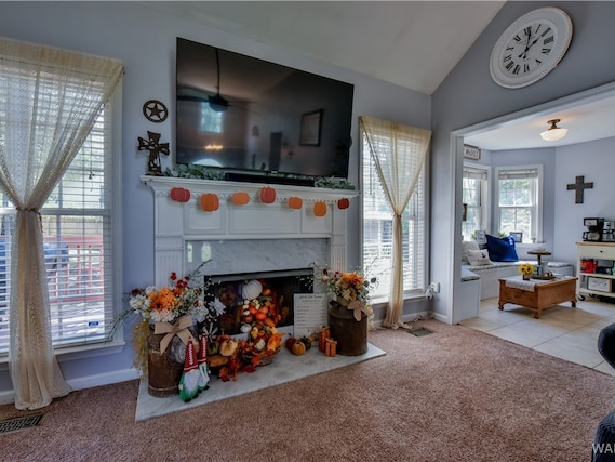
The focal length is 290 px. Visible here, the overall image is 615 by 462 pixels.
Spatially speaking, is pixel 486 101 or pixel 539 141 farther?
pixel 539 141

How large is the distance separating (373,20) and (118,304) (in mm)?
3160

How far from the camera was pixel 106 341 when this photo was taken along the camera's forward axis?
6.55ft

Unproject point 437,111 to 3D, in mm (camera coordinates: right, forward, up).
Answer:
(1512, 3497, 1394)

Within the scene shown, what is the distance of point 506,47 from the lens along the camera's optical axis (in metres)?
2.86

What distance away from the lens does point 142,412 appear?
1724 millimetres

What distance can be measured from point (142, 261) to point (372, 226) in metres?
2.21

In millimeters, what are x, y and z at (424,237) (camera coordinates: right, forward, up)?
(1382, 3547, -79)

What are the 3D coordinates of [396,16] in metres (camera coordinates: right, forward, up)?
(0.79, 2.68, 1.93)

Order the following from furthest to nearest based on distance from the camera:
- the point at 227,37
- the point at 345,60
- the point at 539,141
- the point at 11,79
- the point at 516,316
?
the point at 539,141 → the point at 516,316 → the point at 345,60 → the point at 227,37 → the point at 11,79

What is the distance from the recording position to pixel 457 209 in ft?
11.0

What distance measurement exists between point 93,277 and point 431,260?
3372 mm

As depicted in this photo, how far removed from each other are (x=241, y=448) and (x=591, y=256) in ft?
18.2

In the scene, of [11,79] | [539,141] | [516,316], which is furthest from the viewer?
[539,141]

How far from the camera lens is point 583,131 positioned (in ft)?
14.8

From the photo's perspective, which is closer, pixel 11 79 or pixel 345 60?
pixel 11 79

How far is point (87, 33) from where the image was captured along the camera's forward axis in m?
1.95

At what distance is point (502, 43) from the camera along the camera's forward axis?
290 centimetres

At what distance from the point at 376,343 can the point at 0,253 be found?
2936 mm

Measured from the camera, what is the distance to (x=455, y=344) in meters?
2.81

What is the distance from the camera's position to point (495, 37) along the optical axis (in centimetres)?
296

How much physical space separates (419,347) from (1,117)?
3516 millimetres
